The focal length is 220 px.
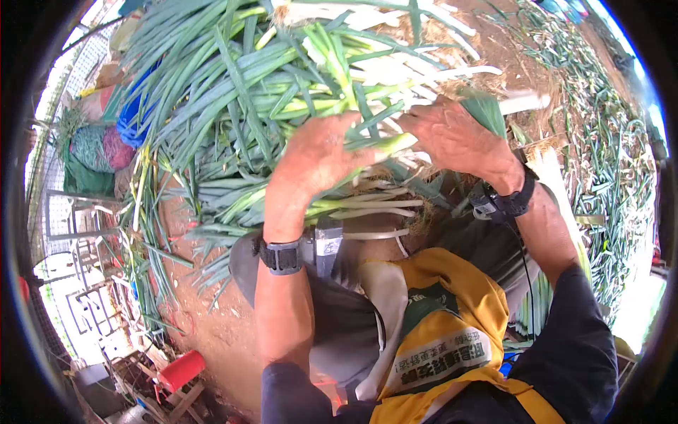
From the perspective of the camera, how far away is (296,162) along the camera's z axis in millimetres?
202

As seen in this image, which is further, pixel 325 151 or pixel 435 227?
pixel 435 227

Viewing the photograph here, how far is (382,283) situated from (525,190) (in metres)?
0.295

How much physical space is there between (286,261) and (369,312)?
0.208 m

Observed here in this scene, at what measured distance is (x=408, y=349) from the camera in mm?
287

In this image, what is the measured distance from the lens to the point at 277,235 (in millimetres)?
204

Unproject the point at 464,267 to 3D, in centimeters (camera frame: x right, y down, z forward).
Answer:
(24.4, 10.8, 37.7)

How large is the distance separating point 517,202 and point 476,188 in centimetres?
6.9

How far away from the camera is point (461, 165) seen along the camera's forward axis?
8.87 inches

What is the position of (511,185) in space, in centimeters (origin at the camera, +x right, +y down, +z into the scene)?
(19.7, -3.2, 19.6)

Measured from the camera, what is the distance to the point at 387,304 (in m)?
0.365

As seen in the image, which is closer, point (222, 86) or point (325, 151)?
point (325, 151)

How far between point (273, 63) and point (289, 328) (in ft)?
1.711

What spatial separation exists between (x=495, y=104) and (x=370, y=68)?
1.355 feet

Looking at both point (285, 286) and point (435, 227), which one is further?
point (435, 227)

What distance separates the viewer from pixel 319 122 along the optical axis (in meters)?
0.231

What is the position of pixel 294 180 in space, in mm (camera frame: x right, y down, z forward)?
(-44, -30, 194)

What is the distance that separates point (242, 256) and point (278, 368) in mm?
155

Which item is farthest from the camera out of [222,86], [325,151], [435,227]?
[435,227]

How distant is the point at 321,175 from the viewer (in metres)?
0.203

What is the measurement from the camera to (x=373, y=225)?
73.1cm

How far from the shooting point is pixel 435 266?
446 mm

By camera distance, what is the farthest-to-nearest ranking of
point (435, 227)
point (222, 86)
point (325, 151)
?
point (435, 227)
point (222, 86)
point (325, 151)
